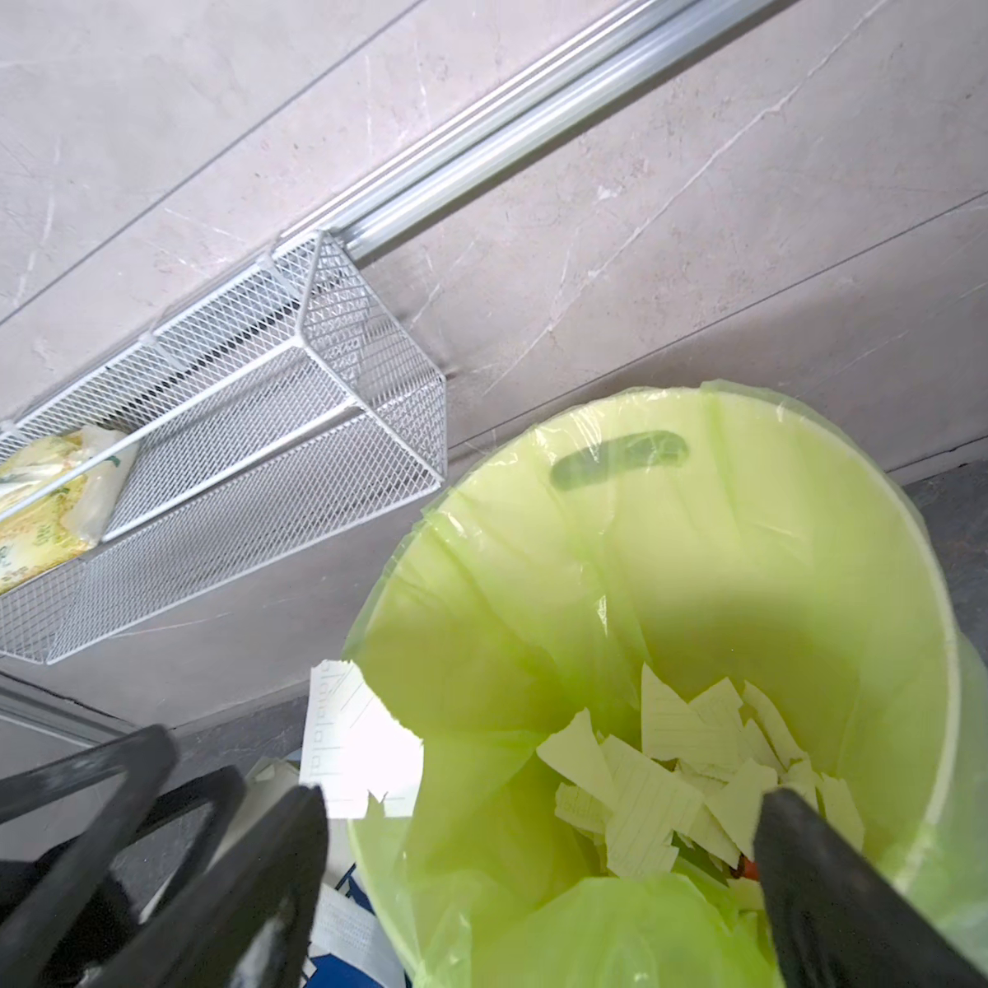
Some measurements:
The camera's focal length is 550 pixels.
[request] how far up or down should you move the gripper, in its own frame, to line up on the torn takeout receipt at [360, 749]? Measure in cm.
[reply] 11.4 down
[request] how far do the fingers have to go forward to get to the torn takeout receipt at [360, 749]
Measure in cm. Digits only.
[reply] 10.8
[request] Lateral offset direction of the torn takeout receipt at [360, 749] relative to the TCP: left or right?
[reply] left
